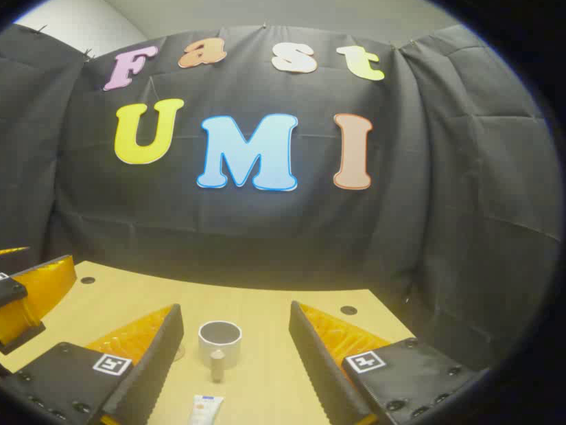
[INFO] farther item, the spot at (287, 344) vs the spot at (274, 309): spot at (274, 309)
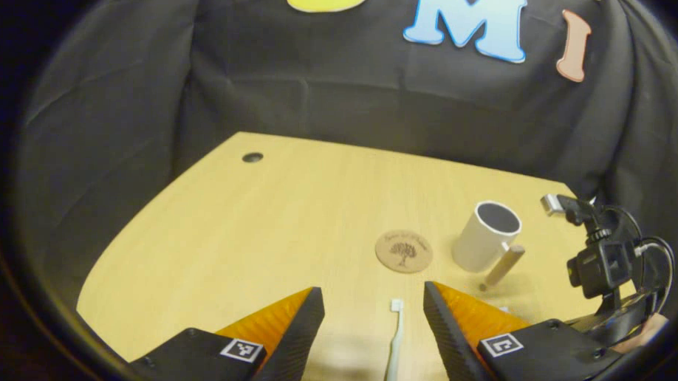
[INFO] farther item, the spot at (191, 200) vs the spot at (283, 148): spot at (283, 148)
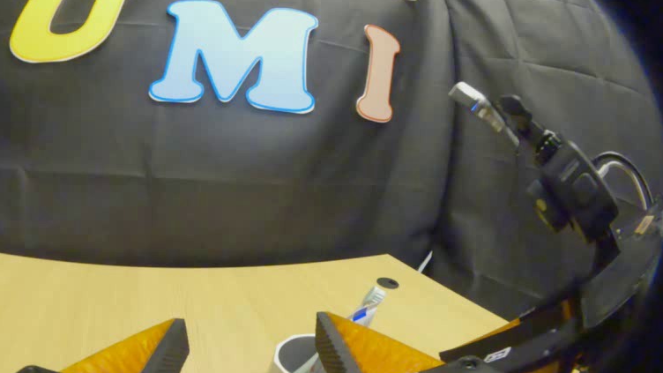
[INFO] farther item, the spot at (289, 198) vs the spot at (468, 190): spot at (468, 190)
